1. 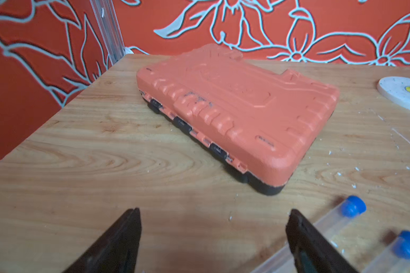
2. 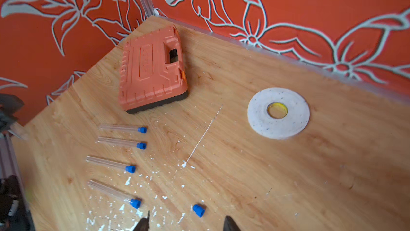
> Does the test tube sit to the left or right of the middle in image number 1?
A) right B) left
A)
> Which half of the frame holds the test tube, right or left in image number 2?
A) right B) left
B)
